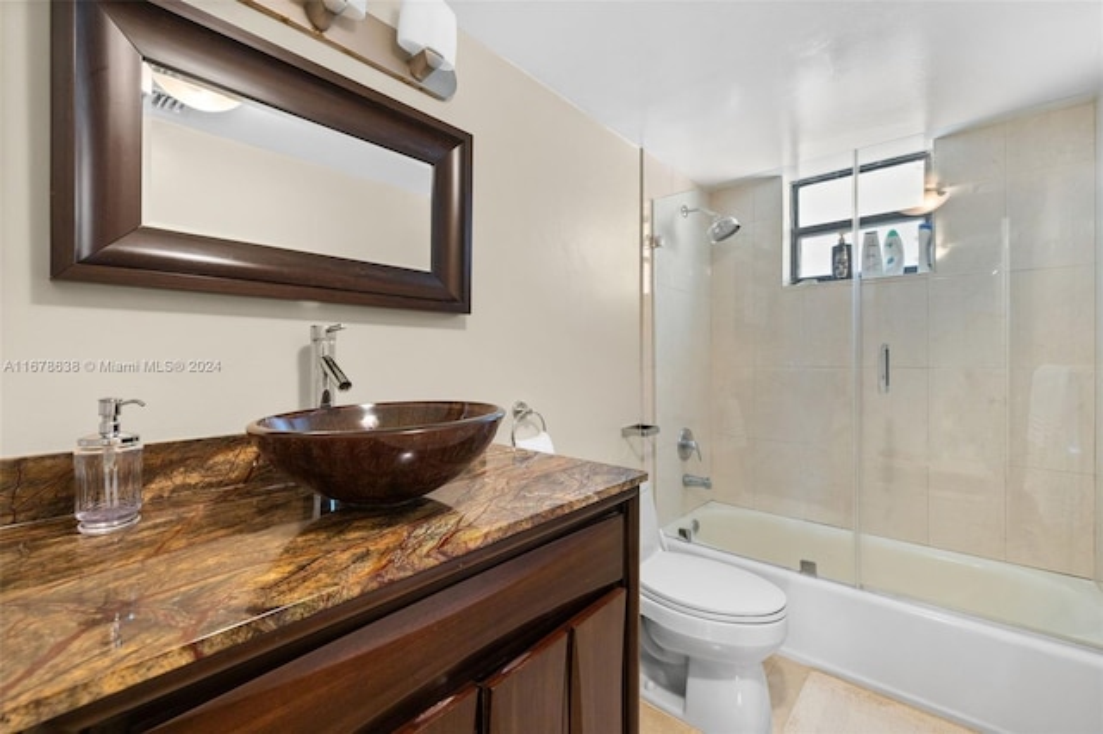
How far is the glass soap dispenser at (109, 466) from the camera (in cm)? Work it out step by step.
Endpoints: (109, 396), (106, 533)
Physical size ≈ 20.2 cm
Apparent size = √((109 - 106)² + (533 - 396)²) = 137 px
Focal length ≈ 470 px
Depth = focal length · physical size / apparent size = 470 · 20.2 / 137 = 69.3 cm
